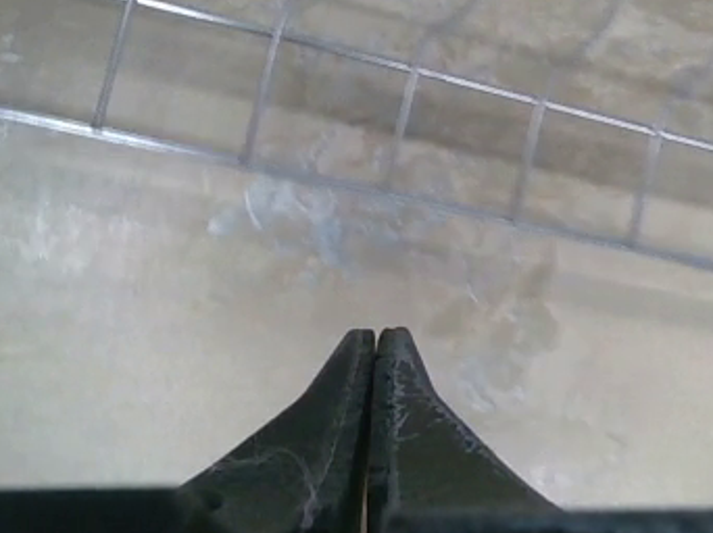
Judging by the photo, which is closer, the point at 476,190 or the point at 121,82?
the point at 121,82

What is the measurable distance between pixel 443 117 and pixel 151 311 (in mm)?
114

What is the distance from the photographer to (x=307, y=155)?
266mm

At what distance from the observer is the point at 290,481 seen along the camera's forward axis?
3.23 inches

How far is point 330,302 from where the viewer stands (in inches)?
10.71

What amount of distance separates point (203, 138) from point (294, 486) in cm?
19.5

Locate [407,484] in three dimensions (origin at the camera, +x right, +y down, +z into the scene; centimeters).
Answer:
(0.5, 2.1, 8.0)

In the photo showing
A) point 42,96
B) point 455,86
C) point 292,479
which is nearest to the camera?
point 292,479

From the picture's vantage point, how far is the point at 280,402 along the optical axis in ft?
0.89

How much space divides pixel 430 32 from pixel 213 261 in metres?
0.10

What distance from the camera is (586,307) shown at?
0.946ft

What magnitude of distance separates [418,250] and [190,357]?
3.21 inches

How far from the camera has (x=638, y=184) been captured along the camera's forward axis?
0.29 metres

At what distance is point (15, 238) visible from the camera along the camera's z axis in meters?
0.25

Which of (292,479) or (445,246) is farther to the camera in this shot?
(445,246)

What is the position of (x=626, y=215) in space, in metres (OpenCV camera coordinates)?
(0.098, -0.019, 0.288)

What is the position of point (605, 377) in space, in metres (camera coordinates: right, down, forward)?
(0.091, 0.040, 0.292)

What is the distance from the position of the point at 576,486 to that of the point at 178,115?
18.9 centimetres

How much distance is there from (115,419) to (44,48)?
0.12m

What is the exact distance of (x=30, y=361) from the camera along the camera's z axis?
0.26 m

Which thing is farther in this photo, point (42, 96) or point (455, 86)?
point (455, 86)

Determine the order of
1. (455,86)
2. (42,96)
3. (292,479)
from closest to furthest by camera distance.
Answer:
(292,479) < (42,96) < (455,86)

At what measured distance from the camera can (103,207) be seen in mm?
257
